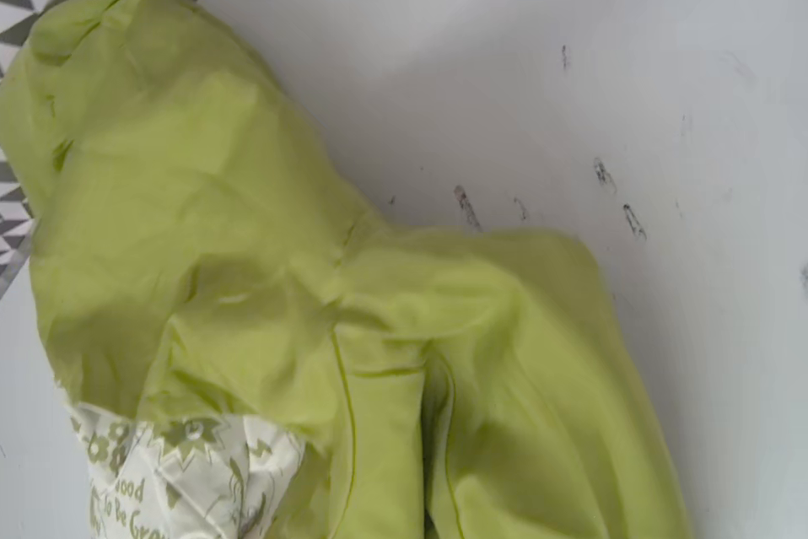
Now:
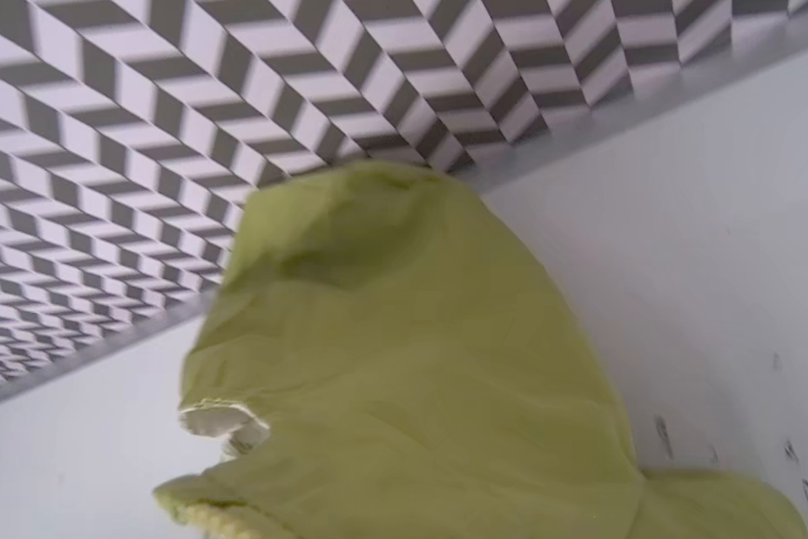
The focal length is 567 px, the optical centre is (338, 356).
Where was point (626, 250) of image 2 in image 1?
out of view
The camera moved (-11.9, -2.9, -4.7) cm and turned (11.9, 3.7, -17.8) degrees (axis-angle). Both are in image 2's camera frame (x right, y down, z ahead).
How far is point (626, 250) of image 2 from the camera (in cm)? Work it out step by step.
Match in image 1: out of view, so can't triangulate
Depth by eye ~ 31.5 cm
